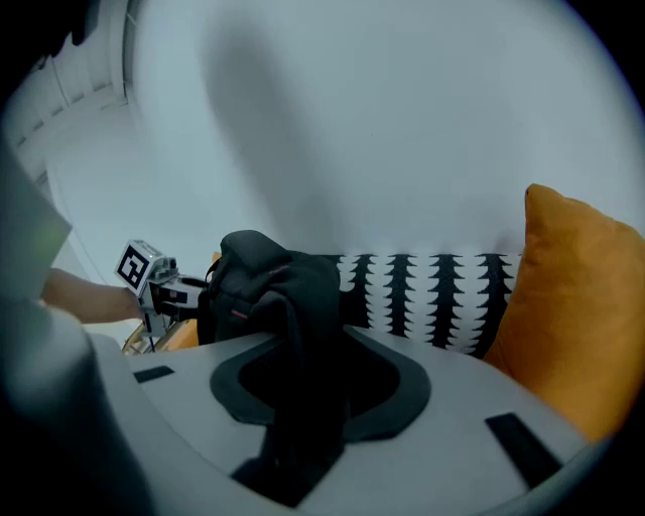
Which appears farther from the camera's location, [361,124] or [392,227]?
[392,227]

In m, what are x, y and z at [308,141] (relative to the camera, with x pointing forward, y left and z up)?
(0.176, 0.021, 0.152)

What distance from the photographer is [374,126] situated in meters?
0.13

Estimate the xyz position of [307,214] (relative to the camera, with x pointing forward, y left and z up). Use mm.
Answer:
(255, 28, 71)

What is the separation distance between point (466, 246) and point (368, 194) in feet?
0.46

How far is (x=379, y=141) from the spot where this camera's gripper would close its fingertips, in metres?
0.19

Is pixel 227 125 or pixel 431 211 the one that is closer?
pixel 431 211

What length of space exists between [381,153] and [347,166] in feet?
0.15

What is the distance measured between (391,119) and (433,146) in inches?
2.05

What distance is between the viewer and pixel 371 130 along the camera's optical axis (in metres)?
0.14

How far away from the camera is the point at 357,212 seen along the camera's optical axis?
206 mm

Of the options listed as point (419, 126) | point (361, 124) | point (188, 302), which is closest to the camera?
point (419, 126)

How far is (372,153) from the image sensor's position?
0.15 meters

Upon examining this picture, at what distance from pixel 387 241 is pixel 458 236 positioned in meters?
0.09

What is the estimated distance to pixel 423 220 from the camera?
0.16m

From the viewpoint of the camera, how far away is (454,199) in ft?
0.43

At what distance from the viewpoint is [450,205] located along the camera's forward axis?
0.14 m

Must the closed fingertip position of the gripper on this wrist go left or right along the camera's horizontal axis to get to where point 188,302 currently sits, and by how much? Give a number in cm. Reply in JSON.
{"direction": "left", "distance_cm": 19.4}

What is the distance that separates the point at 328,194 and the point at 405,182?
10.6 centimetres

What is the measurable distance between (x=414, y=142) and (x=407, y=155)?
1.6cm

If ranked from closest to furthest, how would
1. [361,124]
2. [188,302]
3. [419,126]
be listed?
[419,126] < [361,124] < [188,302]

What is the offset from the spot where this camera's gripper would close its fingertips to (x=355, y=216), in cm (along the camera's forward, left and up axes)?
(10.5, -5.1, 10.9)

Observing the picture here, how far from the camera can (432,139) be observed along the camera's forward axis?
0.11 metres

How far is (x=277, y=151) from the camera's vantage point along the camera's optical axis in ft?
0.68

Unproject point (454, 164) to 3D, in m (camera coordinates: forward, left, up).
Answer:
(0.114, -0.132, 0.092)
